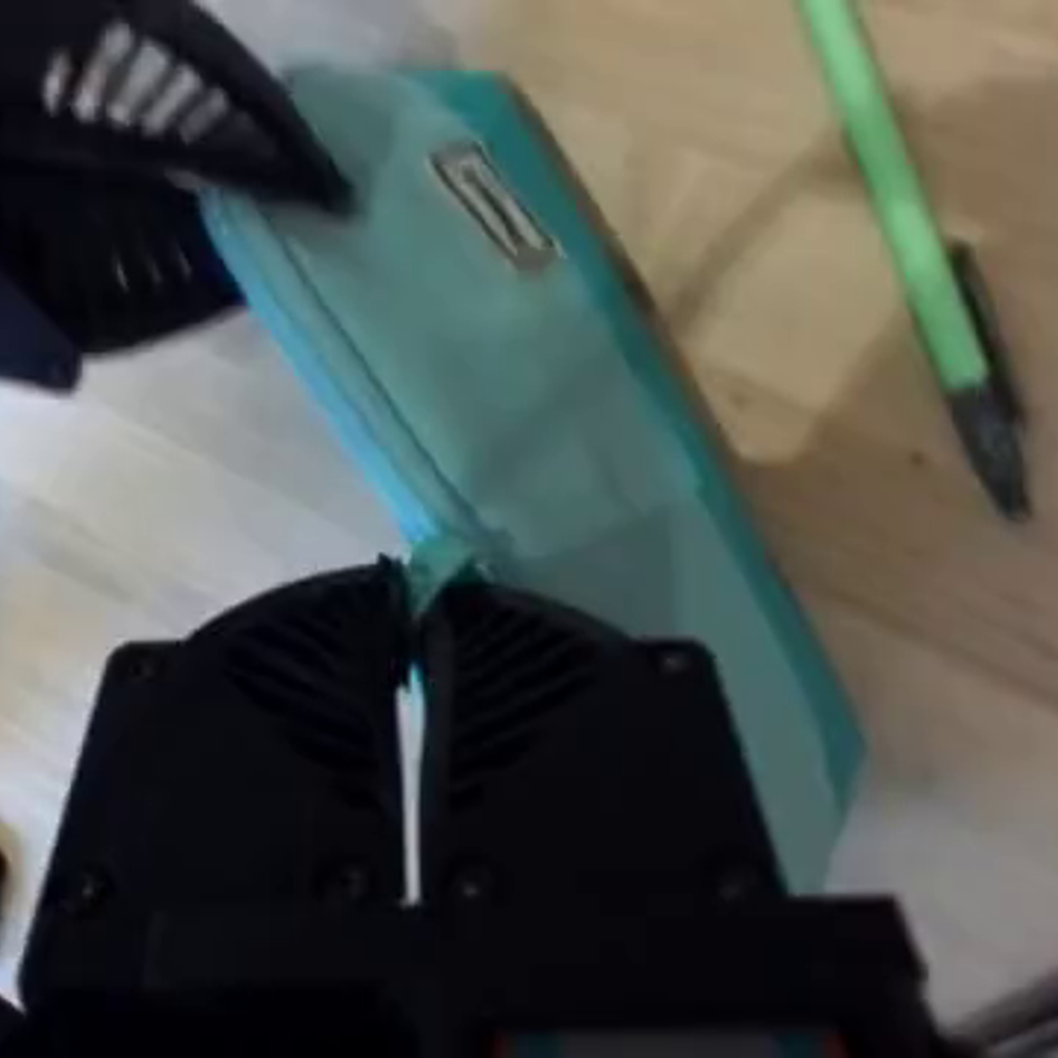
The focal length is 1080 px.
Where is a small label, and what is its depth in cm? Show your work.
Position in the image: (462, 166)
Opposite edges: (448, 147), (540, 265)
Apparent size = √((540 − 448)² + (265 − 147)²) = 150 px
Physical size ≈ 3.5 cm
Depth = focal length × physical size / apparent size = 1080 × 3.5 / 150 = 25.2 cm
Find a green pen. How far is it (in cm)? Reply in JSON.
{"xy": [938, 274], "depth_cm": 25.1}
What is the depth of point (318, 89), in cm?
24.3
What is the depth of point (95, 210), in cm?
21.7
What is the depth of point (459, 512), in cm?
22.1
